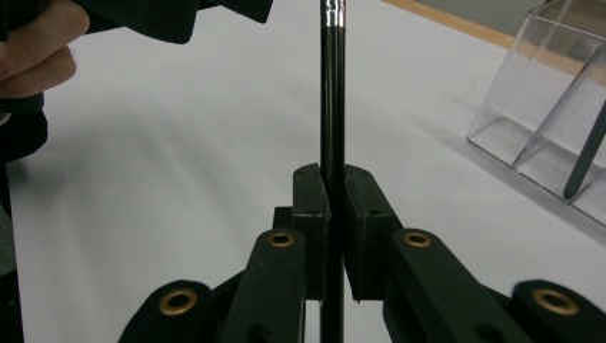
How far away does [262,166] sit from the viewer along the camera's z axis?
9.43 inches

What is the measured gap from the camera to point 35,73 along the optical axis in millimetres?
173

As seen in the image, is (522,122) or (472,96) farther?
(472,96)

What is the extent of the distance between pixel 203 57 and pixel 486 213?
12.73 inches

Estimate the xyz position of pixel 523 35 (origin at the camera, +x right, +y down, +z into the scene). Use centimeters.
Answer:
(13.8, -8.5, 19.2)

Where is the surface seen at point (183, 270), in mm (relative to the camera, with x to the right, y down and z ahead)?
(-69, 58, 181)

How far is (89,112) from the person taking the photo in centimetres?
28.5

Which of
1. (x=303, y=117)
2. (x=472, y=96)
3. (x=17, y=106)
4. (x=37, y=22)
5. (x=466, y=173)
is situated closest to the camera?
(x=37, y=22)

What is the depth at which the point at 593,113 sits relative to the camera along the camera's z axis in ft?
0.585

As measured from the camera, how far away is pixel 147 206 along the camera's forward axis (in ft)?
0.698

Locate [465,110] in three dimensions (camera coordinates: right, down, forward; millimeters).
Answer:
(152, -56, 288)

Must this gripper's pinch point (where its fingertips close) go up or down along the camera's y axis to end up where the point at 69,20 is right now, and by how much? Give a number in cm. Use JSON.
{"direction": "up", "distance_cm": 8.7}

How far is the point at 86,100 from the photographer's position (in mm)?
298

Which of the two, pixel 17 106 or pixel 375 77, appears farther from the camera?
pixel 375 77

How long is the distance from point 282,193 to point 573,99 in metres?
0.189

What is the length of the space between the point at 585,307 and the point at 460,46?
40.0 cm

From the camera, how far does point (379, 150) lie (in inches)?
9.88

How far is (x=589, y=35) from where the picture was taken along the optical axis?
0.166 m

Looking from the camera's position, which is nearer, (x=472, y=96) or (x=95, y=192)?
(x=95, y=192)

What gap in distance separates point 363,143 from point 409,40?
0.695 ft

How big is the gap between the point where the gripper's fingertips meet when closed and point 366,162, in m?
0.137

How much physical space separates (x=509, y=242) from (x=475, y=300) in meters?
0.178

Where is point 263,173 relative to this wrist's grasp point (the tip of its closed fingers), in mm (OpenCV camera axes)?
(-38, -5, 122)

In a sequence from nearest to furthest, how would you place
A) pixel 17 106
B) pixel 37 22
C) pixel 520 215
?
pixel 37 22 < pixel 17 106 < pixel 520 215

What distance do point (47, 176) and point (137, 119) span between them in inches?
3.21

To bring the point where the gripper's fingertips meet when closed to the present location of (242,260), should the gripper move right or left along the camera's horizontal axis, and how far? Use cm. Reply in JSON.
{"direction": "left", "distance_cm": 4.5}

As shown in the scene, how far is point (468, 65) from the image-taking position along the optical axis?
348 mm
